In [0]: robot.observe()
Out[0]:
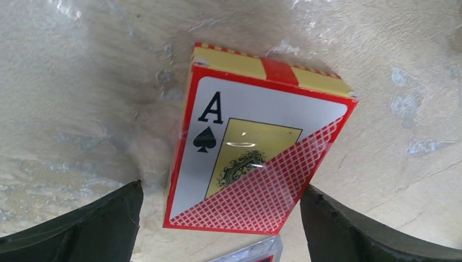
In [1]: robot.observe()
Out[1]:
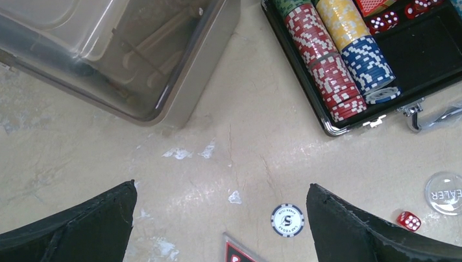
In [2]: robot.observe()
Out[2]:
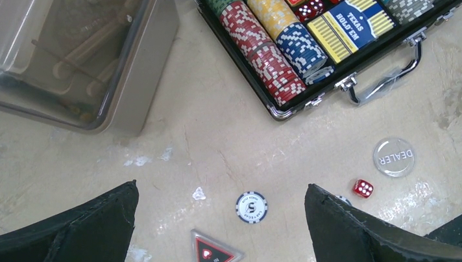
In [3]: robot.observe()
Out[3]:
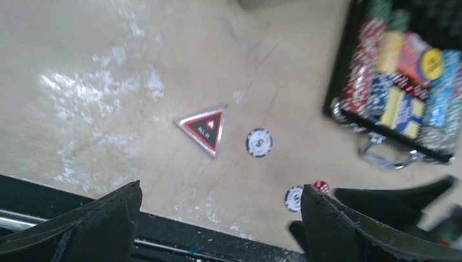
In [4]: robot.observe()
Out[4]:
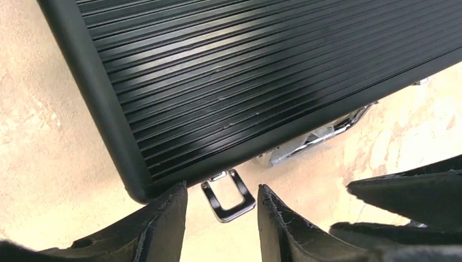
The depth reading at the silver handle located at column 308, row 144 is 244 millimeters.
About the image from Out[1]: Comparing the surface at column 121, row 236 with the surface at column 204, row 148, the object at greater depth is the surface at column 204, row 148.
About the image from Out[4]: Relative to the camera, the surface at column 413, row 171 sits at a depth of 171 millimeters.
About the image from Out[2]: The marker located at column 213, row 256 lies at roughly 338 millimeters from the camera.
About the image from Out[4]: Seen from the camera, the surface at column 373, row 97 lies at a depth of 191 millimeters.
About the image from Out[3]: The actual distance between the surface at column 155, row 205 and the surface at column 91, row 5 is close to 237 millimeters.
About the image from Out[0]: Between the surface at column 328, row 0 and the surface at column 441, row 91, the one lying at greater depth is the surface at column 441, row 91.
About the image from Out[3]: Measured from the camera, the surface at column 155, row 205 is 338 millimeters away.
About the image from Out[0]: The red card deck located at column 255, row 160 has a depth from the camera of 119 millimeters.
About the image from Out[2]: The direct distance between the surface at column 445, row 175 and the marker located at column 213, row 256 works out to 307 millimeters.
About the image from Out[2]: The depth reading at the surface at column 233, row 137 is 371 millimeters.
